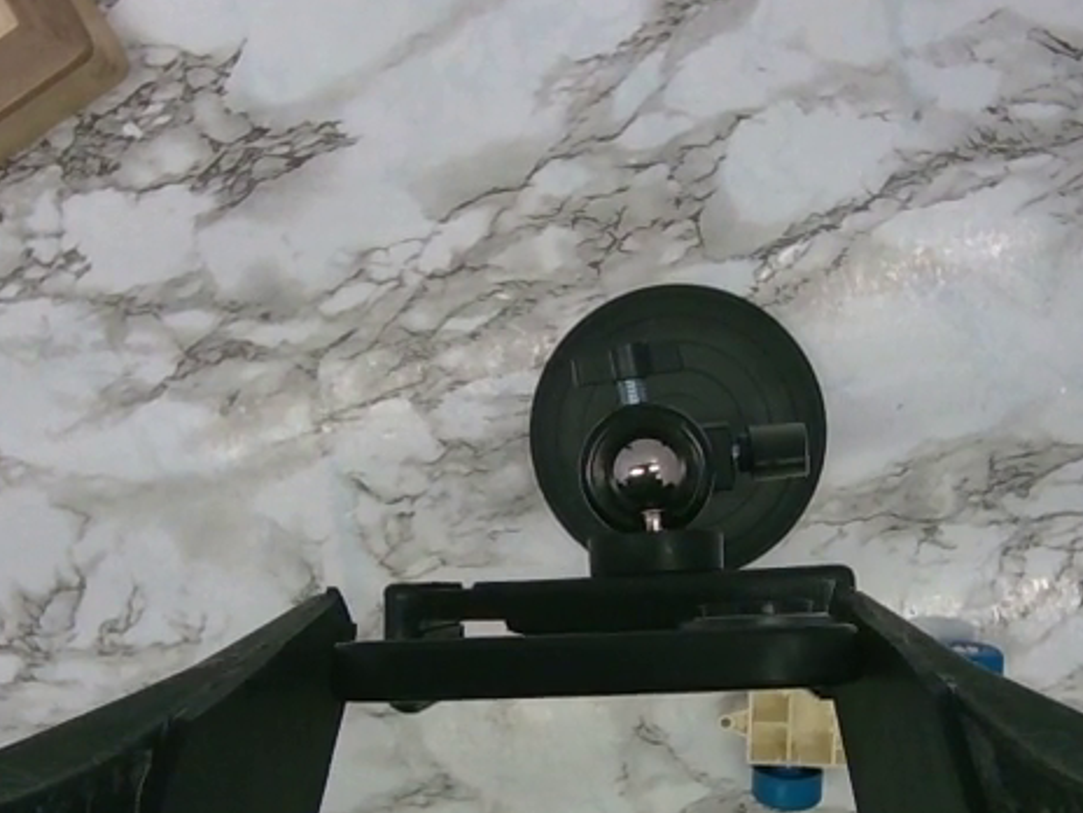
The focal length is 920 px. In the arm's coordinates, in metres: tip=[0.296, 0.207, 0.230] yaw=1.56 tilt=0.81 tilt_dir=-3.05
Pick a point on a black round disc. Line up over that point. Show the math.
Black round disc: pixel (745, 377)
Where the gripper would land: (587, 619)
Offset right in the picture ~ 0.029 m
Offset up in the picture ~ 0.049 m
Picture right, in the arm's axes = (cos(yaw), sin(yaw)) = (cos(1.56), sin(1.56)) = (0.011, 1.000)
Picture up, in the arm's axes = (-sin(yaw), cos(yaw)) = (-1.000, 0.011)
Move = offset right * picture right + offset up * picture up = 0.029 * (0.011, 1.000) + 0.049 * (-1.000, 0.011) = (-0.049, 0.030) m
New position = tip + move = (0.296, 0.207) + (-0.049, 0.030) = (0.247, 0.237) m
Length of the move = sqrt((-0.049)**2 + 0.030**2) = 0.057 m
Lined up before moving (within 0.02 m)? 0.057 >= 0.02, so no
